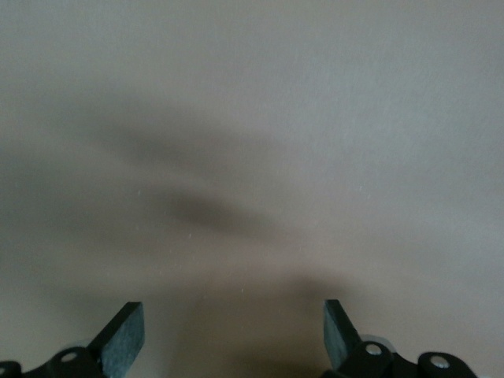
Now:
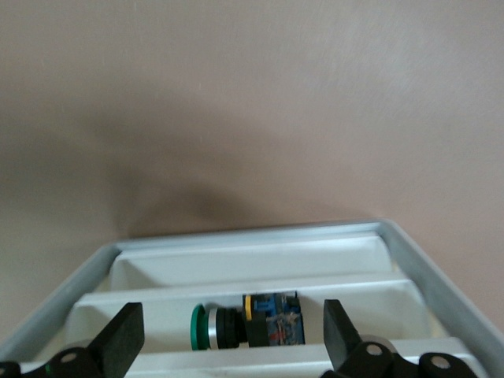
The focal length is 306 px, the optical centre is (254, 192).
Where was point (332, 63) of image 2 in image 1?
[350, 276]
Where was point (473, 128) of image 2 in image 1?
[465, 320]
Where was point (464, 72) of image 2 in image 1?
[454, 282]
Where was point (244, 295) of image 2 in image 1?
out of view
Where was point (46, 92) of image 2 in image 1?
[109, 295]
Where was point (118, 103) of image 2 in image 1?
[171, 303]
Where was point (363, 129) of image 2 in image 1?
[376, 321]
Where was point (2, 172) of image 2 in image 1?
hidden
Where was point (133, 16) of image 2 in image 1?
[188, 243]
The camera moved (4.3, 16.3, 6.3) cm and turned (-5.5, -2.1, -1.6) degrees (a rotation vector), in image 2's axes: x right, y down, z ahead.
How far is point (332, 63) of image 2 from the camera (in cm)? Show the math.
Same point in image 1: (350, 276)
Lens distortion: small
Corrected for the turn = (350, 276) rotated by (5.5, 2.1, 1.6) degrees = (358, 249)
Parallax in y = 249 - 63 = 186 px
Pixels from centre = 249 - 192 = 57 px
Depth = (focal length * move down - pixels from centre * move ahead) / parallax = (306 * 16.3 - 57 * 6.3) / 186 = (4987.8 - 359.1) / 186 = 4628.7 / 186 = 24.9 cm
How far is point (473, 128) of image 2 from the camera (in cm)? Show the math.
Same point in image 1: (465, 320)
Lens distortion: small
Corrected for the turn = (465, 320) rotated by (5.5, 2.1, 1.6) degrees = (471, 295)
Parallax in y = 295 - 128 = 167 px
Pixels from centre = 295 - 192 = 103 px
Depth = (focal length * move down - pixels from centre * move ahead) / parallax = (306 * 16.3 - 103 * 6.3) / 167 = (4987.8 - 648.9) / 167 = 4338.9 / 167 = 26.0 cm
